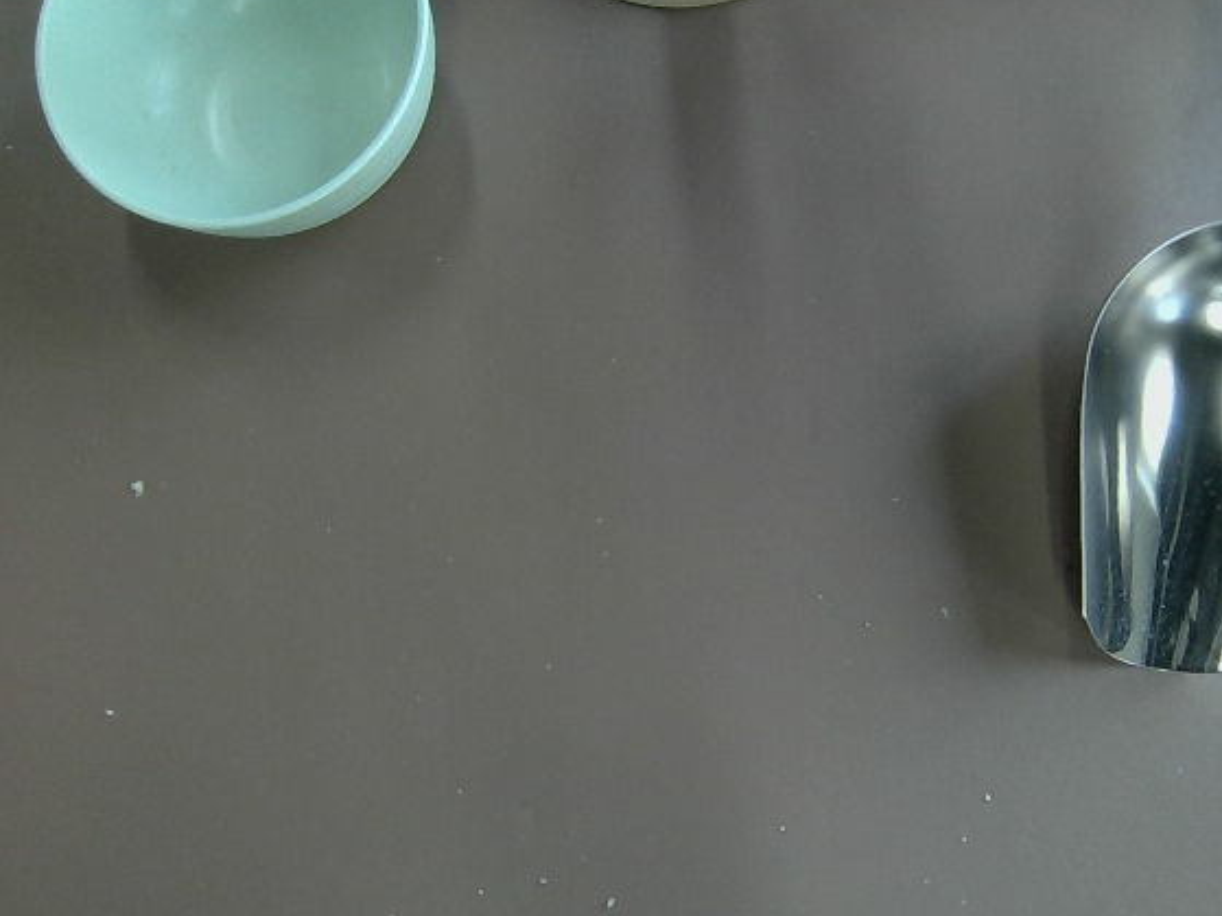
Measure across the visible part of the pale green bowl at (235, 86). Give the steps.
Actual span ≈ 13.1 cm
Edges: (40, 87), (431, 87)
Span in pixels = 431 − 40 = 391 px
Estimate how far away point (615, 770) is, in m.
0.35
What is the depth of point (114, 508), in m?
0.38
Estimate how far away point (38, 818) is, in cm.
36.5
